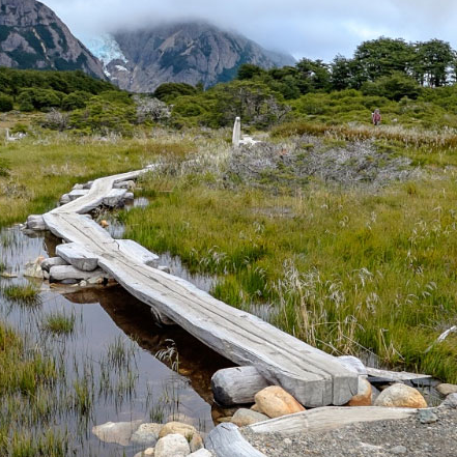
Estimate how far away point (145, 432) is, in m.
3.60
